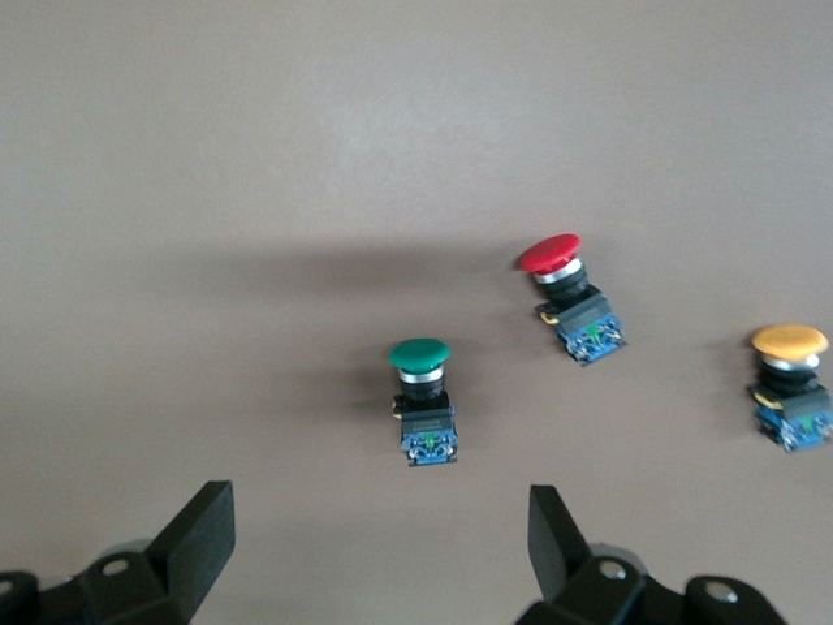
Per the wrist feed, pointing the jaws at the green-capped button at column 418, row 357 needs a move up.
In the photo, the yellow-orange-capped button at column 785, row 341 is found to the right of the gripper.
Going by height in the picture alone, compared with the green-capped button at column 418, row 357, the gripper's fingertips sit lower.
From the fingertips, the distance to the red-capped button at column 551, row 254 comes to 19.1 cm.
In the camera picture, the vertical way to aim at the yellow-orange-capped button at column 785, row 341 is up.
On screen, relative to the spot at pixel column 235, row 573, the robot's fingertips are higher.
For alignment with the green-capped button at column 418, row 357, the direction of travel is right.
